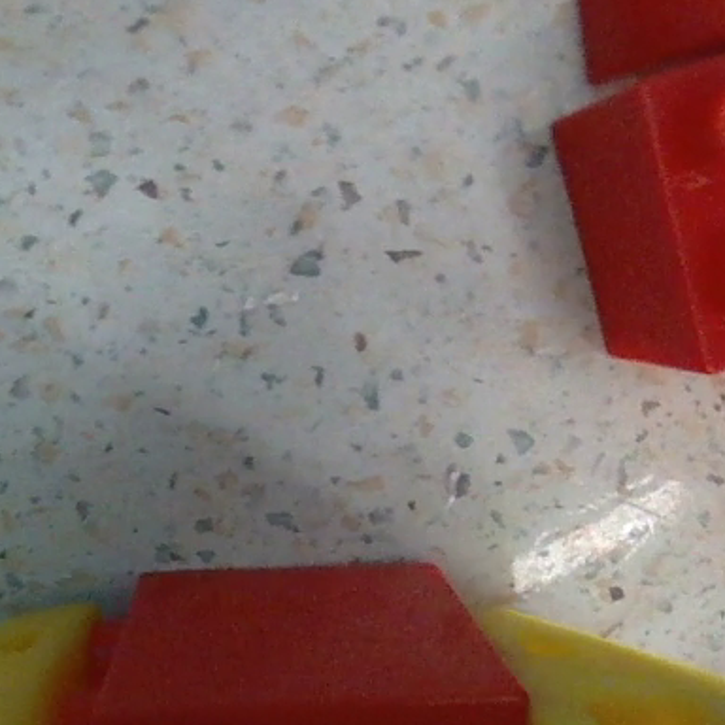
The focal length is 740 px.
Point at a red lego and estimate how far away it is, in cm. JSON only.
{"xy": [270, 695], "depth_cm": 6.5}
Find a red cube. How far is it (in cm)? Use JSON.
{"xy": [718, 176], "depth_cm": 7.1}
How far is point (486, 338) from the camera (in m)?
0.093
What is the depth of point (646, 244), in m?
0.079
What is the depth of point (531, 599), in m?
0.098
